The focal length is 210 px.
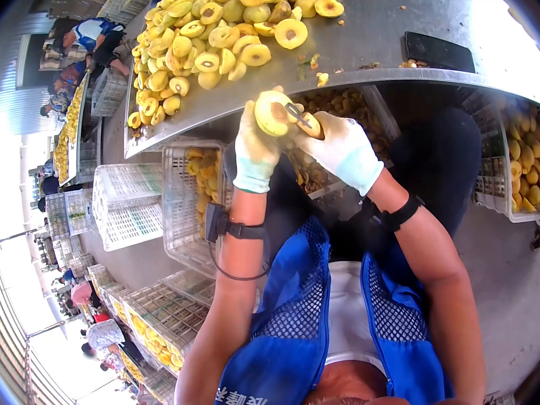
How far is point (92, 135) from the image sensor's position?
1.868 meters

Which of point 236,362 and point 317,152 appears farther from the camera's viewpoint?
point 317,152

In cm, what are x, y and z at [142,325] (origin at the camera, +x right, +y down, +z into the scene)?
(-57.9, 55.2, 67.8)

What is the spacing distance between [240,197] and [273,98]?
17.5cm

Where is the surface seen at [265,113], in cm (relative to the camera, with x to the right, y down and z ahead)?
(-0.6, -12.8, 27.9)

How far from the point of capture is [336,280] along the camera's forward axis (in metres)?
0.309

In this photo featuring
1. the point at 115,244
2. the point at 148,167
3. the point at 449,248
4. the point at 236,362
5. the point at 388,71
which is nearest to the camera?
the point at 236,362

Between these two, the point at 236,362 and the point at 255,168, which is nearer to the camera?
the point at 236,362

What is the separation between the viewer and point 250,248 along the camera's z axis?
14.87 inches

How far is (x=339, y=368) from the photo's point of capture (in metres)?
0.155

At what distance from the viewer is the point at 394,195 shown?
247mm

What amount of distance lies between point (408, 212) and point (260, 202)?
24.0cm

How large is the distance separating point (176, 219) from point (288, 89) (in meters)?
0.790

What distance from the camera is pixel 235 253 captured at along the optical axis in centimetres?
36.7

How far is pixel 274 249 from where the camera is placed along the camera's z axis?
17.09 inches

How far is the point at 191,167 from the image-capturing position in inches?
35.39

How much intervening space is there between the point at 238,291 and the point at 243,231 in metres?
0.110

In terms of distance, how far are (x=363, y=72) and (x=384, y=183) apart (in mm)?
204

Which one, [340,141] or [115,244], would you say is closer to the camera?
[340,141]

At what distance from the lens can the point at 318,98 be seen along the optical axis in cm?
67.5

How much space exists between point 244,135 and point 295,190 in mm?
186

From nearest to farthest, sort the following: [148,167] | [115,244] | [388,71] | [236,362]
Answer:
[236,362]
[388,71]
[115,244]
[148,167]

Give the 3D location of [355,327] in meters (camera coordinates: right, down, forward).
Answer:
(0.110, 0.158, 0.212)
